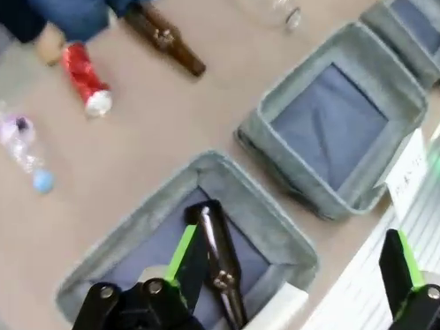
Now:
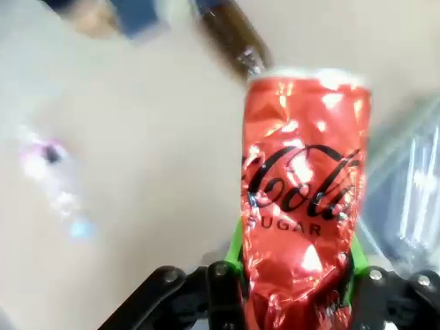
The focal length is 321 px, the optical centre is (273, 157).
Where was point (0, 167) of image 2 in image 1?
out of view
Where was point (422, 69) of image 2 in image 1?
[318, 26]
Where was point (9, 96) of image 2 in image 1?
out of view
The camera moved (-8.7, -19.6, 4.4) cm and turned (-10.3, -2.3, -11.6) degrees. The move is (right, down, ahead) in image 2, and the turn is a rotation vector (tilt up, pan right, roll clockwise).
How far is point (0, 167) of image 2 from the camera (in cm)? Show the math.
In image 1: out of view, so can't triangulate
Depth by eye: about 33.3 cm
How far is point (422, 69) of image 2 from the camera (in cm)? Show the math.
In image 1: (318, 26)
Lens distortion: too large to triangulate
Depth by eye: about 52.1 cm
